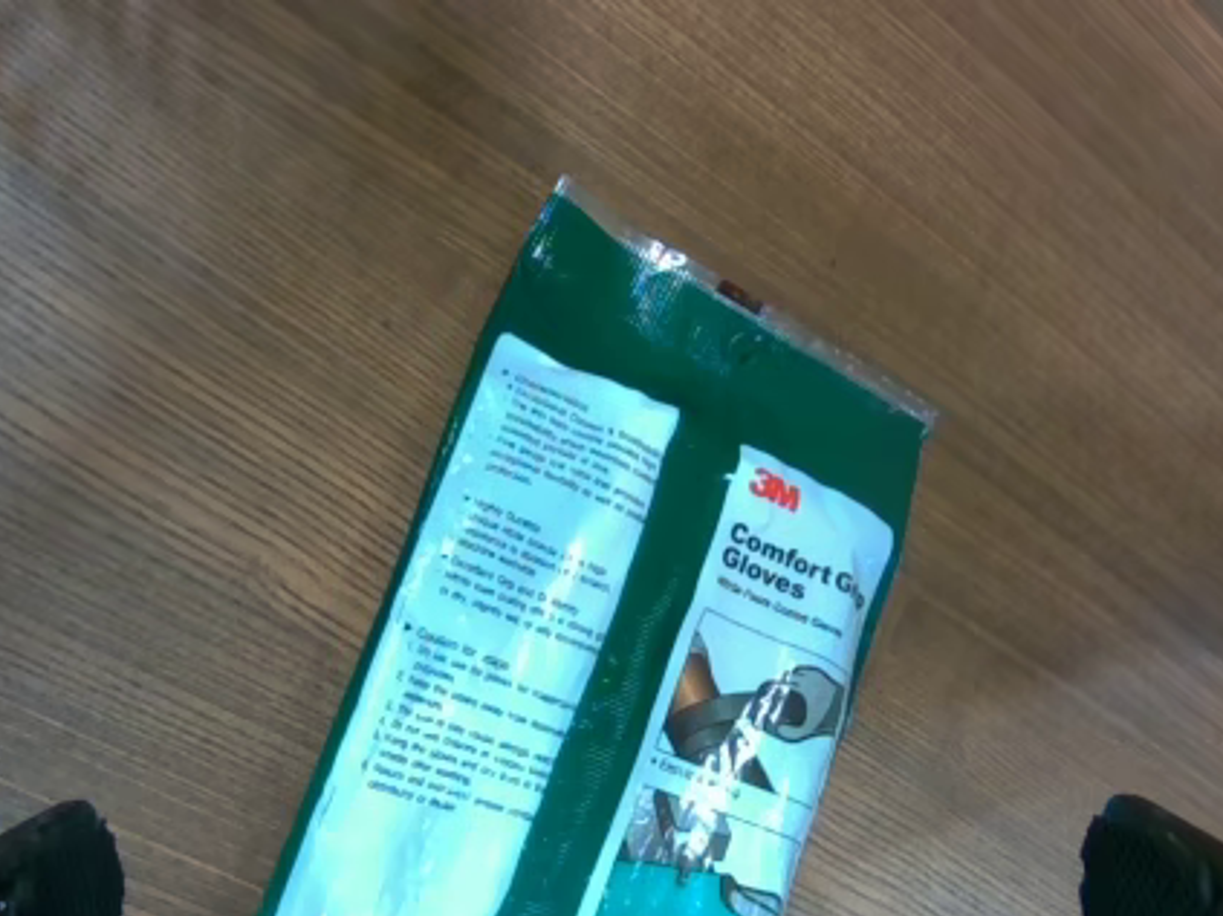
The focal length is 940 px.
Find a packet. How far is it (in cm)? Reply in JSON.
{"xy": [530, 885], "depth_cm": 22.1}
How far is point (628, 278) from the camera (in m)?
0.254
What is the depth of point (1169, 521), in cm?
33.6
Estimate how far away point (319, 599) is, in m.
0.223
